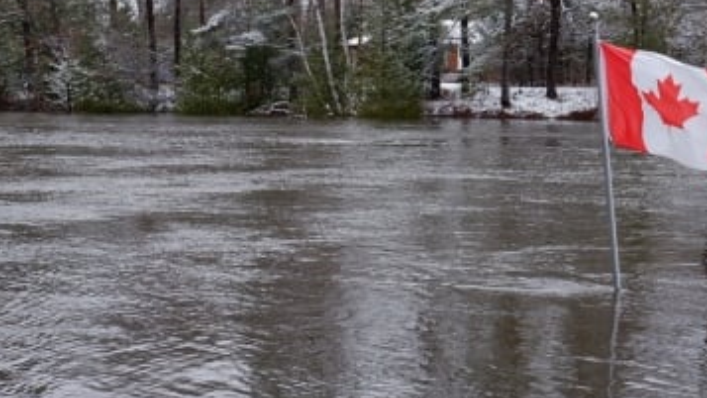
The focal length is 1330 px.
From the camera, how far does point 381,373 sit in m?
7.82

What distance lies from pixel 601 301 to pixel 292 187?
11.2 m

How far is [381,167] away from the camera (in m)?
26.0

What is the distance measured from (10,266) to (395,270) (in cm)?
353

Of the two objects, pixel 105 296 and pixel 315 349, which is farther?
pixel 105 296

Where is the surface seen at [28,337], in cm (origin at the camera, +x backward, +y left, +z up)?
(-877, 217, -93)

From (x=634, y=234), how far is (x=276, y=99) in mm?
47747

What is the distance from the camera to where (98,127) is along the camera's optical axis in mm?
46831

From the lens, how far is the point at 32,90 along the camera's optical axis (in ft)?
225

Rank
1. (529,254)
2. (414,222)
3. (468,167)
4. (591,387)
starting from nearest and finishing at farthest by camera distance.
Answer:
(591,387) → (529,254) → (414,222) → (468,167)

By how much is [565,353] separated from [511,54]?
171 ft

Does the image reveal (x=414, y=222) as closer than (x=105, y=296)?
No

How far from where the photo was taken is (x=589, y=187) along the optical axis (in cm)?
2132

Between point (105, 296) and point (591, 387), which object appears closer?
point (591, 387)

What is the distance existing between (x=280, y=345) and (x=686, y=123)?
3.51m

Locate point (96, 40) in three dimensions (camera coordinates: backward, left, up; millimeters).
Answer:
(-65418, 12768, 7860)

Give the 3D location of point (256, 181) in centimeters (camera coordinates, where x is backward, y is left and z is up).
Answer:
(-2237, 164, 30)

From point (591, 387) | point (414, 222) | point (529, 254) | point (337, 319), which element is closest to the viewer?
point (591, 387)

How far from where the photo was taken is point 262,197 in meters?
19.4

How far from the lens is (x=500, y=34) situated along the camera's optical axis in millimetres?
56567

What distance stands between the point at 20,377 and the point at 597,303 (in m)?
4.69

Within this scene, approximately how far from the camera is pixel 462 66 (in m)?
61.1

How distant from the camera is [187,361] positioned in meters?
8.09
